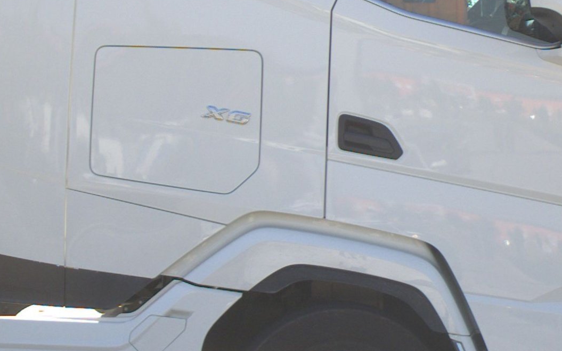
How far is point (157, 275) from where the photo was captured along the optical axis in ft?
25.0

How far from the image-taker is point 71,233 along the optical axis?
7.68 metres

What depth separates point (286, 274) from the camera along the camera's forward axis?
758 centimetres

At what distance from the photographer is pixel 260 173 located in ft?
24.9

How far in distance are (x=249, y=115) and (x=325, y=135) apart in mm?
327

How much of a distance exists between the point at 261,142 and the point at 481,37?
1007mm

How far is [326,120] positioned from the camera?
753 cm

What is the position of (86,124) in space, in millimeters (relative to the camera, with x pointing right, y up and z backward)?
(-813, 210, -7635)

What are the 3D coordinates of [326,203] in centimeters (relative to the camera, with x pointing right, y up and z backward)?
(19, -12, -755)

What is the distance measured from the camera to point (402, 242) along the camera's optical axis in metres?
7.57

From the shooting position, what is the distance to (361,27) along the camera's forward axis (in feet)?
25.2

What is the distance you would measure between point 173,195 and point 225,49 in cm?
64

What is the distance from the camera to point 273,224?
759 centimetres

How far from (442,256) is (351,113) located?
0.69m

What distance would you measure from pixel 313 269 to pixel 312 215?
221mm

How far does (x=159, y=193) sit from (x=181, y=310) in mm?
909

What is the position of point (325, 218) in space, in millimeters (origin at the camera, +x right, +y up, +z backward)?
(186, -176, -7567)

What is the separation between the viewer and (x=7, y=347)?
7654mm
